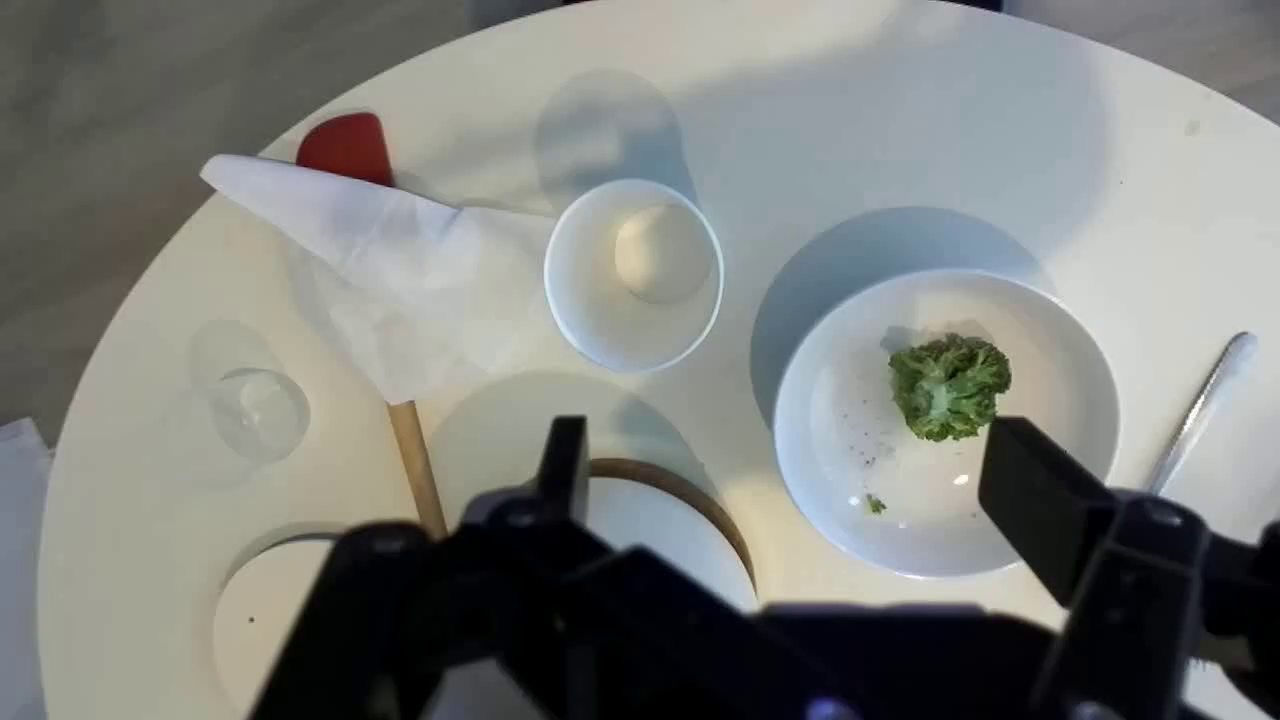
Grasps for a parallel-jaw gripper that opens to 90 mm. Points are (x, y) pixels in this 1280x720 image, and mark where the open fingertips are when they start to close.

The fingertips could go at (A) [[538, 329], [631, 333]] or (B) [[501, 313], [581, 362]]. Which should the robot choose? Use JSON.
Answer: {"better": "A", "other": "slips"}

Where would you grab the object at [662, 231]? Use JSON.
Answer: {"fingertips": [[650, 302], [664, 158]]}

